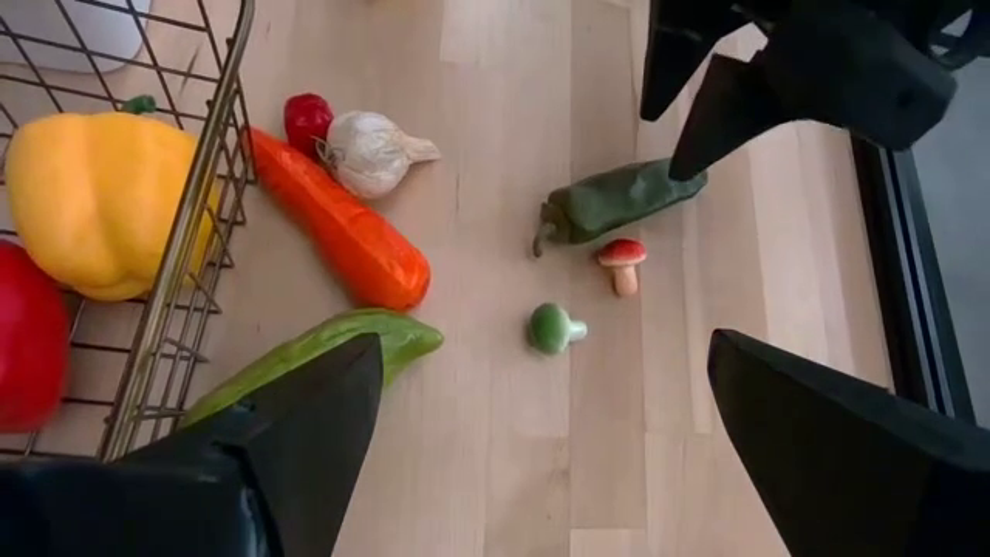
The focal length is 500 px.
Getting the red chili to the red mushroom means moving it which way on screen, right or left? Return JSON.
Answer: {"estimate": "right"}
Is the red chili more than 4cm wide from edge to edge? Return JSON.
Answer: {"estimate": false}
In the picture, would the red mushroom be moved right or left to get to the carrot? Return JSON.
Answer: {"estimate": "left"}
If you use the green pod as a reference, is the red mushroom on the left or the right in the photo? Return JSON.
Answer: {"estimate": "right"}
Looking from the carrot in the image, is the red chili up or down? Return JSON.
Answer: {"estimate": "up"}
